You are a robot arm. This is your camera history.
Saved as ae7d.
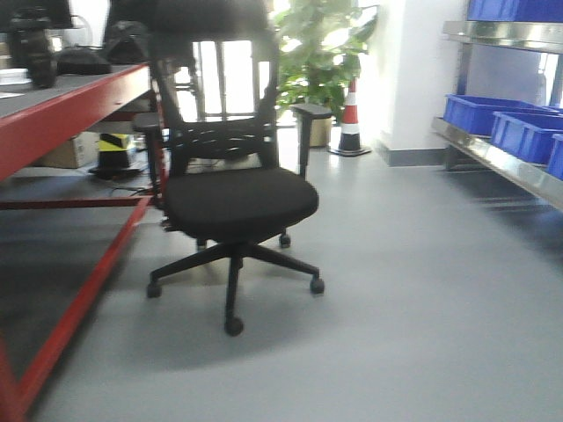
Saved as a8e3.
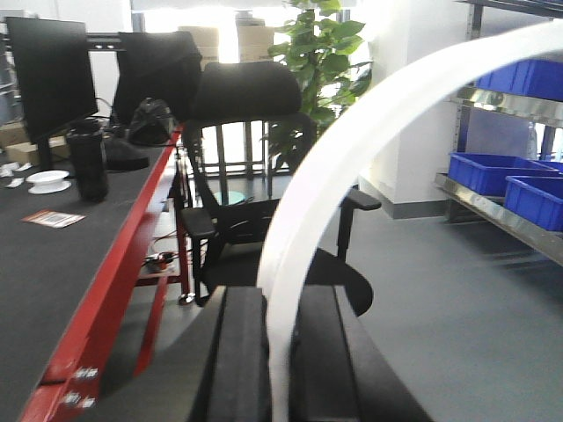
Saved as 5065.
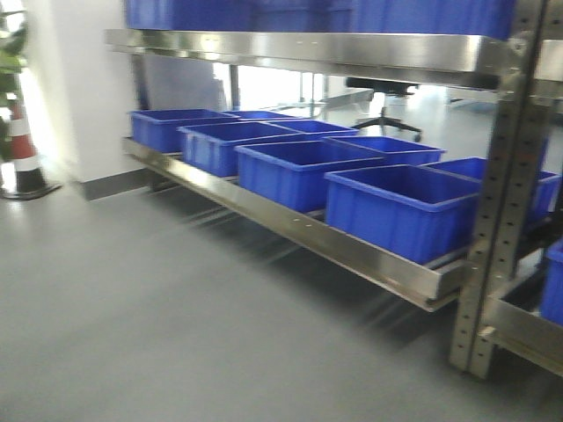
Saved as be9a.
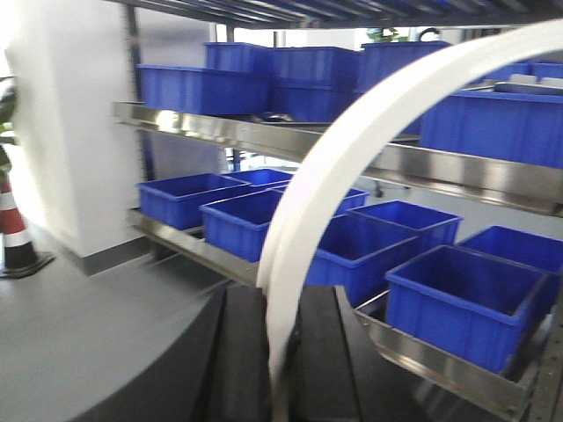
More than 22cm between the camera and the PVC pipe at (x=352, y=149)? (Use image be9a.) No.
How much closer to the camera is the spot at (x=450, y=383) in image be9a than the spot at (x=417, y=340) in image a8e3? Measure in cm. 77cm.
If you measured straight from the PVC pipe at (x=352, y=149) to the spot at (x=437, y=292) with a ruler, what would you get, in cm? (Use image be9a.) Roughly 119cm.
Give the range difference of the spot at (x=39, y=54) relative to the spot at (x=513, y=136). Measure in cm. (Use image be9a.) Roughly 113cm.
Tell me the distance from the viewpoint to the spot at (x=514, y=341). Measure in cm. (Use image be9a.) Roughly 100cm.
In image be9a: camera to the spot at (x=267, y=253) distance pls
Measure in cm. Roughly 11cm.
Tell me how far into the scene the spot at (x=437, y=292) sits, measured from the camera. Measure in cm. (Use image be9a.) Roughly 116cm.
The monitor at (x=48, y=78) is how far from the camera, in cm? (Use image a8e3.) Roughly 139cm.
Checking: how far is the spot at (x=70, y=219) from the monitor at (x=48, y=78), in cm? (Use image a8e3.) Roughly 65cm.
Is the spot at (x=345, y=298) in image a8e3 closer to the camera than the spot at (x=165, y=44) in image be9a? Yes.
